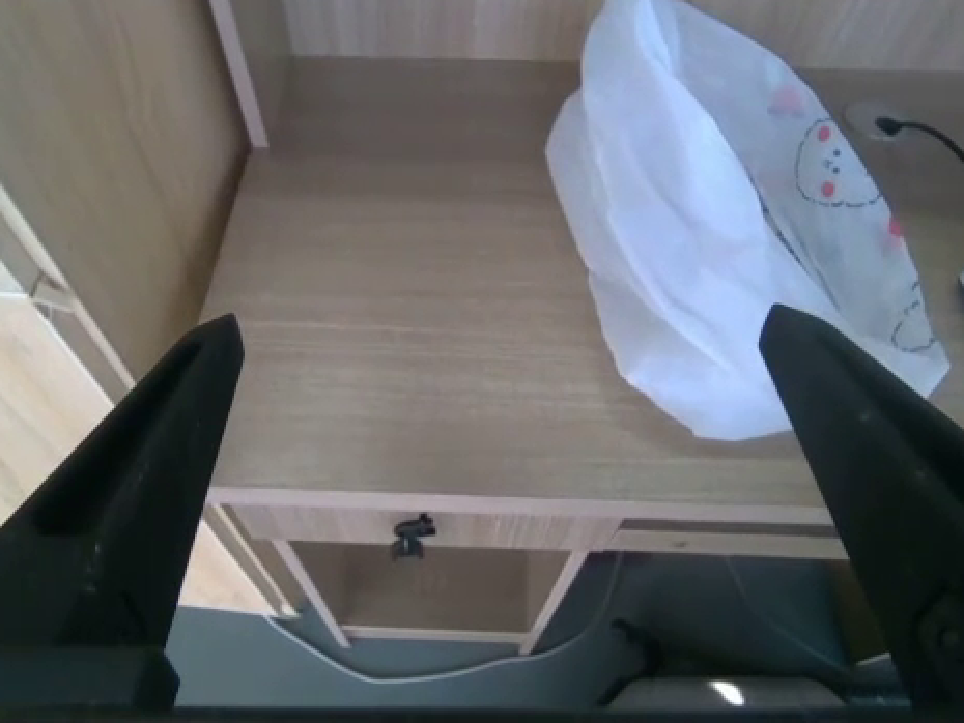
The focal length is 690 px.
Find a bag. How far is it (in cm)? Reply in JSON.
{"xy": [726, 224], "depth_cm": 43.3}
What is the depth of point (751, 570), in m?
1.120
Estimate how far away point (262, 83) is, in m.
0.586
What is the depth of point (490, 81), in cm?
67.4
